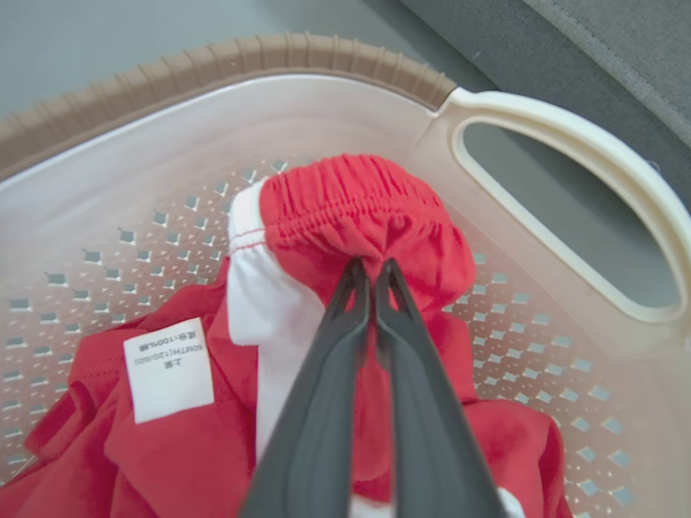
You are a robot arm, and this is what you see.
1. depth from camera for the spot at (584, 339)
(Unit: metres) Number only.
0.145
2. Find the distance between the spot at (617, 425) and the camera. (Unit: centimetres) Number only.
13.7
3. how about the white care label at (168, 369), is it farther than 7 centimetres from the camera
yes
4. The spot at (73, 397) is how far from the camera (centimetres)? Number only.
13.8
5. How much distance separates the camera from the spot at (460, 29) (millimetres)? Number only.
275
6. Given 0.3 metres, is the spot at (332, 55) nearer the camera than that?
yes
